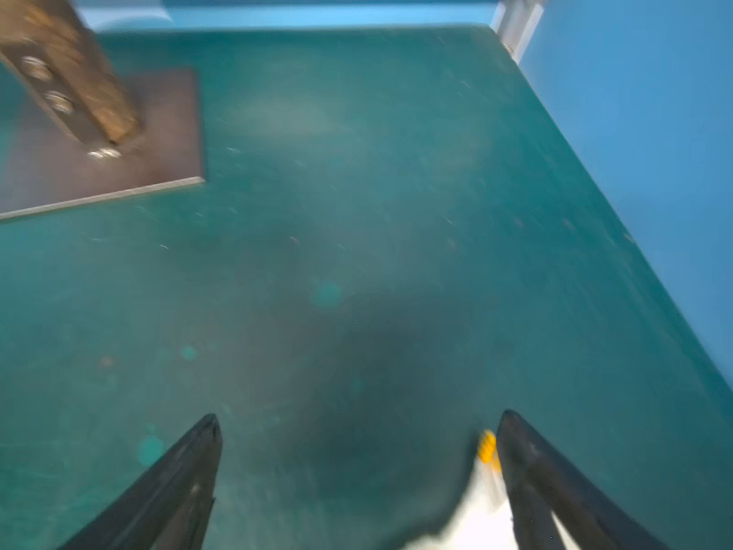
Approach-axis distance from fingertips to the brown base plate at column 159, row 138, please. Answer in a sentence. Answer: Along the tool axis, the brown base plate at column 159, row 138 sits beyond the tool tip by 9 in.
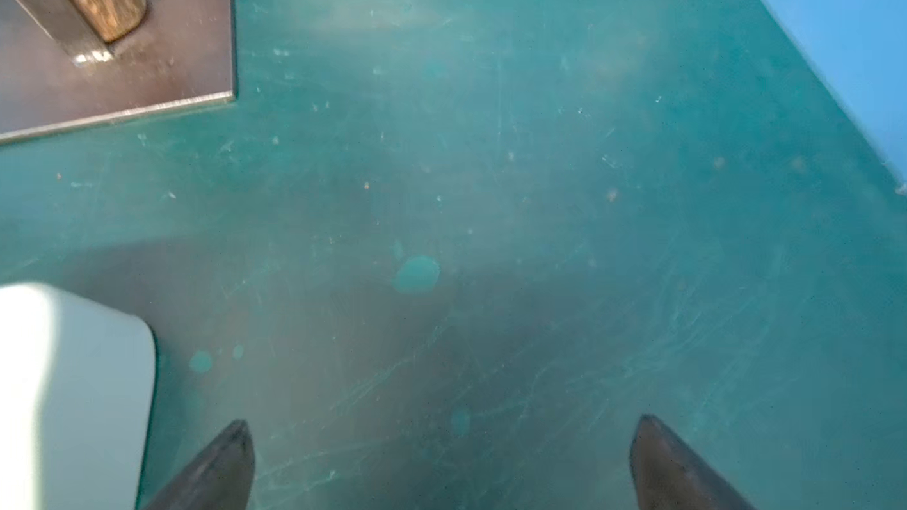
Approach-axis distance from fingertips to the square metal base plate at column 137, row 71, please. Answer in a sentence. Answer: Along the tool axis, the square metal base plate at column 137, row 71 sits beyond the tool tip by 7 in.
